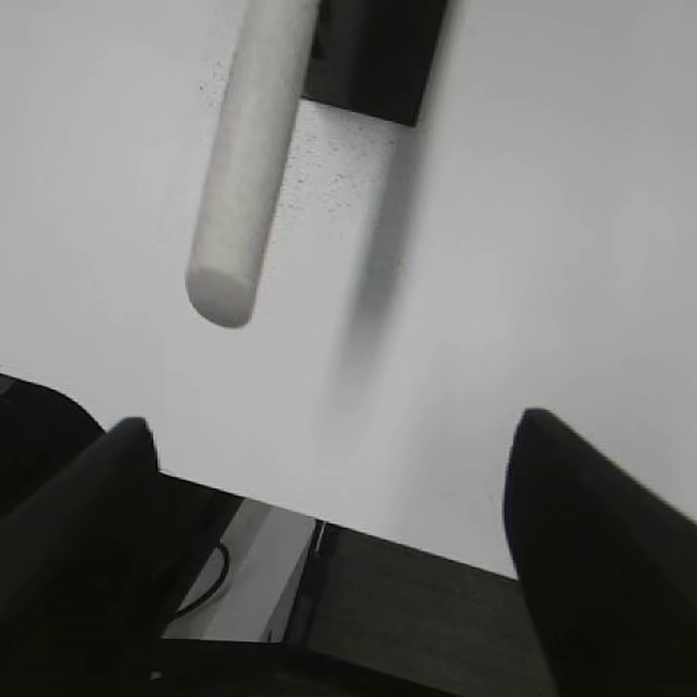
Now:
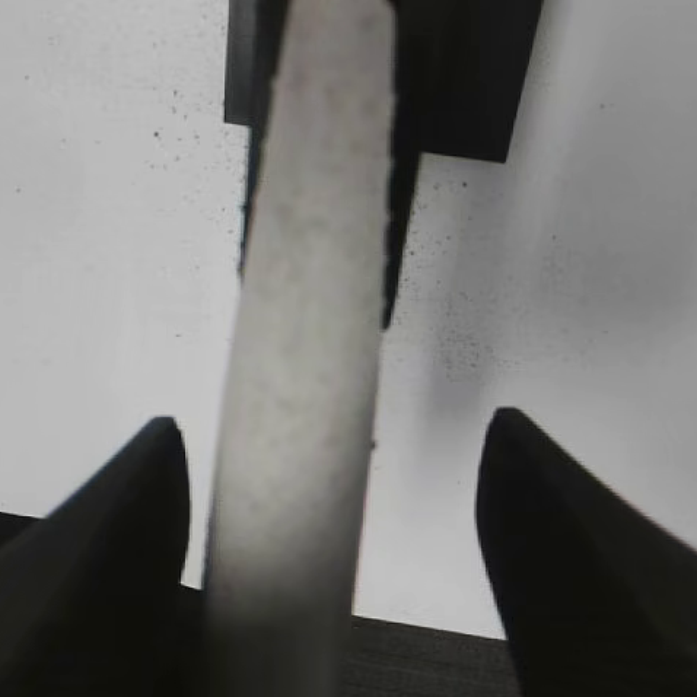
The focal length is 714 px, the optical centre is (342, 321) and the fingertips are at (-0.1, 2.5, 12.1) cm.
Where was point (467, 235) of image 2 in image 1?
[391, 177]
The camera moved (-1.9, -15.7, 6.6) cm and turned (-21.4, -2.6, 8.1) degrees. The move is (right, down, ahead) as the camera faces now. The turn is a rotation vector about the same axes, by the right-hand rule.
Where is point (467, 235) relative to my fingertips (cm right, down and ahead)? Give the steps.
Same point in image 1: (391, 177)
Lens distortion: small
Corrected for the turn = (391, 177) rotated by (21.4, 2.6, -8.1) degrees = (389, -149)
Shift in y = -149 - 235 = -384 px
Pixels from centre = -149 - 321 = -470 px
Depth = (focal length · move down - pixels from centre · move ahead) / shift = (714 · (-15.7) - (-470) · 6.6) / (-384) = (-11209.8 - (-3102)) / (-384) = -8107.8 / (-384) = 21.1 cm
Right of the camera = (x - centre x) · depth / focal length = (467 - 342) · 21.1 / 714 = 3.7 cm
Down from the camera = (y - centre y) · depth / focal length = (235 - 321) · 21.1 / 714 = -2.5 cm
From the fingertips = (right, down, depth) - fingertips = (3.7, -2.5, 21.1) - (-0.1, 2.5, 12.1) = (3.8, -5.0, 9.0) cm
Between the fingers? no
